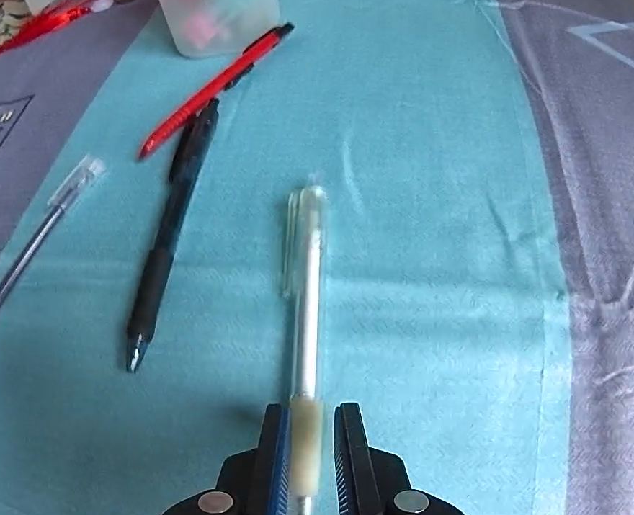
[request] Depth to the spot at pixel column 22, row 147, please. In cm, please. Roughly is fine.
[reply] 22
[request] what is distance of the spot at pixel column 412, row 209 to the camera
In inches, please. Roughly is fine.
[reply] 7
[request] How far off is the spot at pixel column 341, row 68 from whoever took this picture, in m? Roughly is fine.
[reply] 0.23
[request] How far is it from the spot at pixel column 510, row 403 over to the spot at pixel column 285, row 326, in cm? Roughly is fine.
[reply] 8
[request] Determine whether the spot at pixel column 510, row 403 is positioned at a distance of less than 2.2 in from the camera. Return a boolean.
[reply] false
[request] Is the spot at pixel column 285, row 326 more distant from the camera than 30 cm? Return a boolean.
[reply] false
